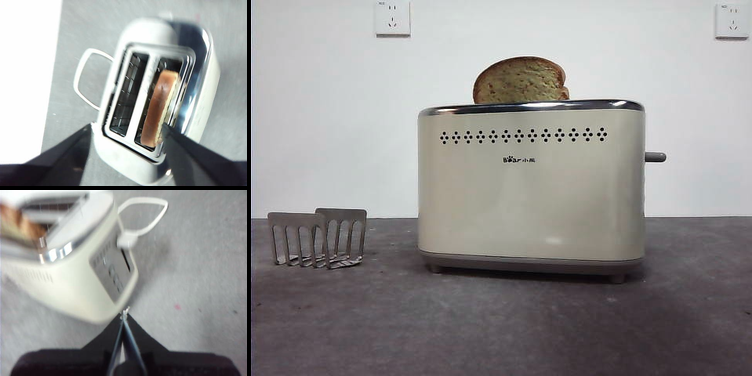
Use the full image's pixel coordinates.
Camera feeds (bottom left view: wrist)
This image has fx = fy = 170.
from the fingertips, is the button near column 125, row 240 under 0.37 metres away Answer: Yes.
